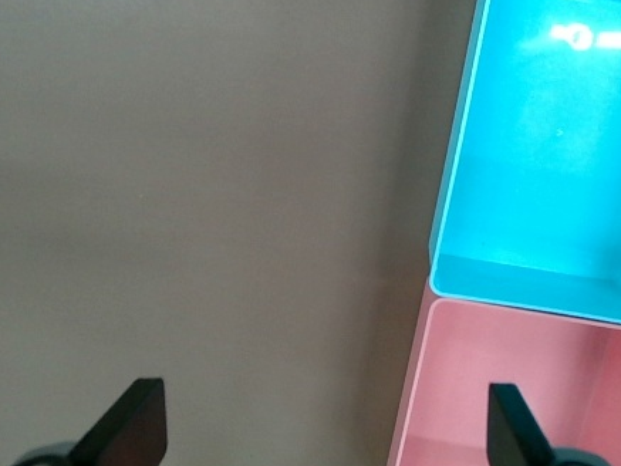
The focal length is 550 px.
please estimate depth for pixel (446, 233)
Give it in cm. 59.4 cm
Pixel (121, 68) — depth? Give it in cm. 57.7 cm
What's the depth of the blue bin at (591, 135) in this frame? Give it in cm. 54.8 cm
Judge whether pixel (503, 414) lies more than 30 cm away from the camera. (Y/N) N
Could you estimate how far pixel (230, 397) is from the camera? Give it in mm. 669 mm
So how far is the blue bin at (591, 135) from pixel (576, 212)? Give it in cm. 8.4 cm
